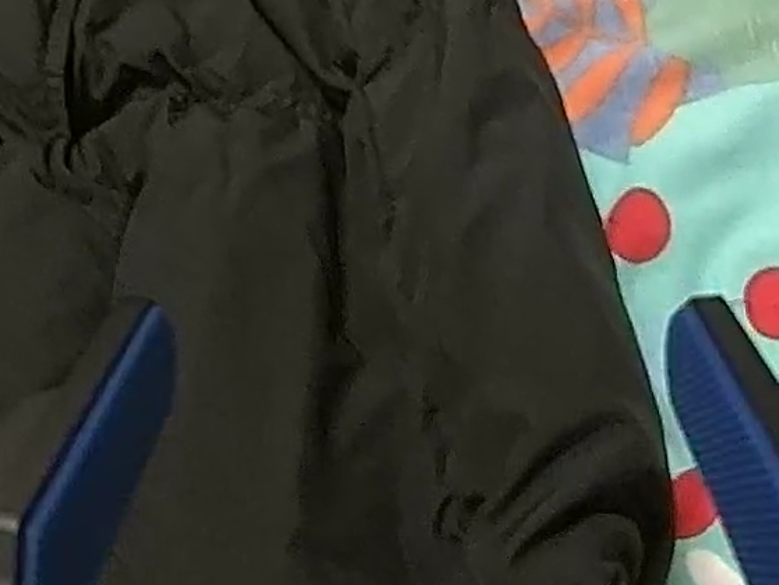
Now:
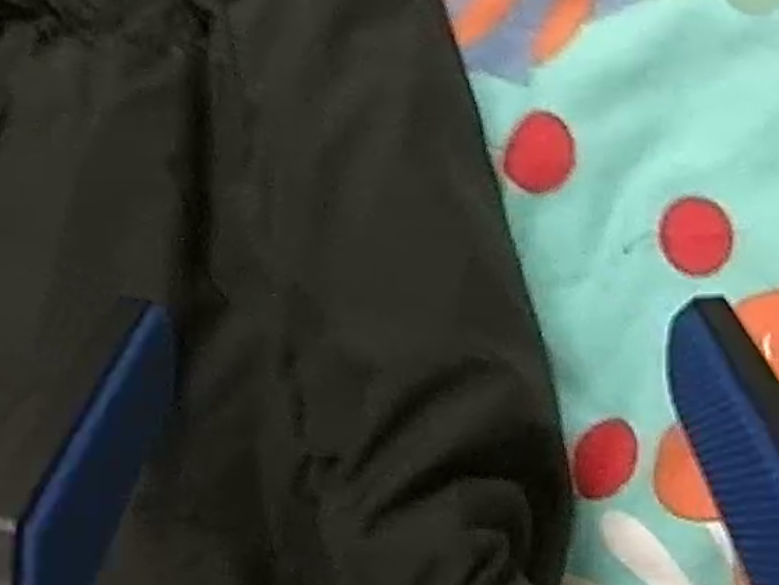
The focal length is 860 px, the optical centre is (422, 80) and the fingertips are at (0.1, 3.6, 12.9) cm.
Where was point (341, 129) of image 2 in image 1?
[482, 208]
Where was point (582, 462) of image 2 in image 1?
[672, 506]
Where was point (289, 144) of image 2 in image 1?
[431, 220]
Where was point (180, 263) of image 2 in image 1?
[322, 322]
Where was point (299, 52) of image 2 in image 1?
[438, 136]
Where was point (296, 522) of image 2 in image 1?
[437, 557]
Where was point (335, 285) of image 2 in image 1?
[477, 347]
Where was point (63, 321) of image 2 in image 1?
[214, 375]
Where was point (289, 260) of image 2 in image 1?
[432, 324]
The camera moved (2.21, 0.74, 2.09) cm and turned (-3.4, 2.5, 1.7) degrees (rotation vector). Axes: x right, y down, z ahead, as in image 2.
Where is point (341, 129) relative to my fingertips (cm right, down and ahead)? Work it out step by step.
In image 1: (482, 208)
Lens distortion: small
Corrected for the turn = (482, 208) rotated by (3.4, -2.5, -1.7) degrees = (447, 155)
Shift in x = 447 - 341 = 106 px
Pixels from centre = 447 - 422 = 25 px
Depth = (focal length × move right - pixels from centre × move ahead) / shift = (860 × 2.21 - 25 × 2.09) / 106 = (1900.6 - 52.25) / 106 = 1848.35 / 106 = 17.4 cm
Right of the camera = (x - centre x) × depth / focal length = (341 - 422) × 17.4 / 860 = -1.6 cm
Down from the camera = (y - centre y) × depth / focal length = (129 - 80) × 17.4 / 860 = 1.0 cm
From the fingertips = (right, down, depth) - fingertips = (-1.6, 1.0, 17.4) - (0.1, 3.6, 12.9) = (-1.7, -2.6, 4.5) cm
Between the fingers? no
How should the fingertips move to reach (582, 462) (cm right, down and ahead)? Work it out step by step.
In image 1: (672, 506)
Lens distortion: too large to triangulate
Depth ≈ 19.3 cm
Right of the camera ≈ 3.9 cm
Down from the camera ≈ 9.4 cm
From the fingertips = (right, down, depth) - fingertips = (3.9, 9.4, 19.3) - (0.1, 3.6, 12.9) = (3.8, 5.8, 6.4) cm
Between the fingers? no
